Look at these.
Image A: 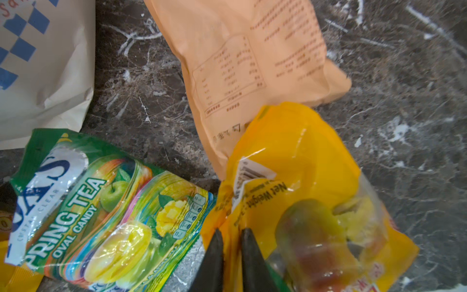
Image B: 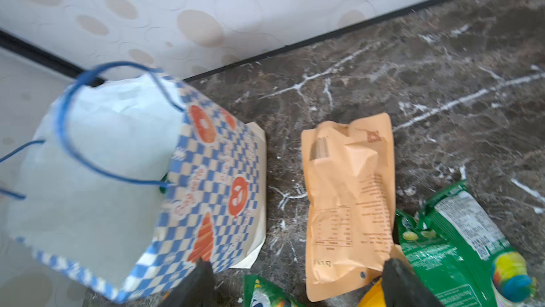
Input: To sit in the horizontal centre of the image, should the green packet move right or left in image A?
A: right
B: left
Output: A
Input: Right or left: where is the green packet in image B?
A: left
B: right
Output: B
